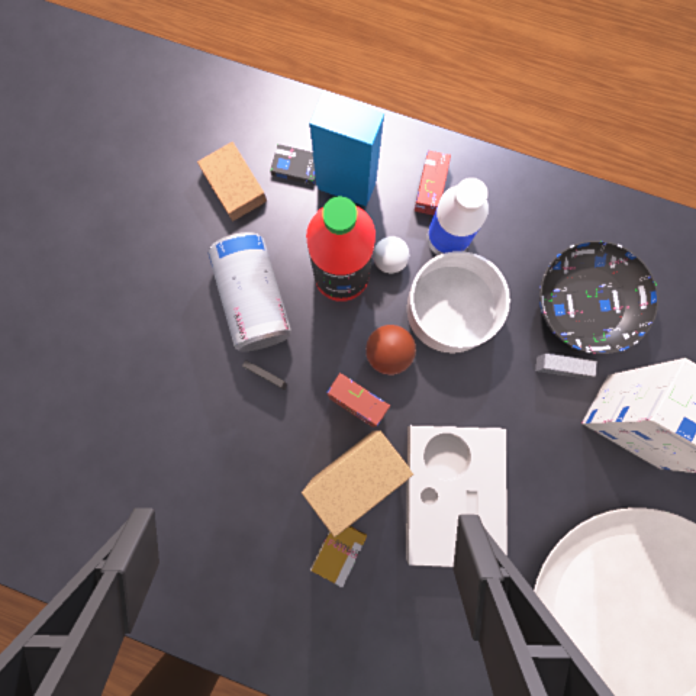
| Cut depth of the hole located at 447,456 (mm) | 21 |
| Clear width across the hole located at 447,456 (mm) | 51 |
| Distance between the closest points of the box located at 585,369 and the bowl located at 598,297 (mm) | 8 |
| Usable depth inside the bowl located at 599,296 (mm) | 29 |
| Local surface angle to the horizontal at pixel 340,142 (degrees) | 90 |
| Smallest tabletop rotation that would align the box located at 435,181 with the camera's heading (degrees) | 12 |
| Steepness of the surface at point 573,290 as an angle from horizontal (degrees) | 0 |
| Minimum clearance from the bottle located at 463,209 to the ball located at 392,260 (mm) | 29 |
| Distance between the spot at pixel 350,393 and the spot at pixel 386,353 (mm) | 81 |
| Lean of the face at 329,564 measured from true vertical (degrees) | 90 |
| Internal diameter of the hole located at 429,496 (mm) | 19 |
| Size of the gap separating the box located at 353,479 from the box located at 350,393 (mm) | 5 |
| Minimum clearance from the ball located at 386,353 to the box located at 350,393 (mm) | 31 |
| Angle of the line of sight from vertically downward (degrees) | 8 |
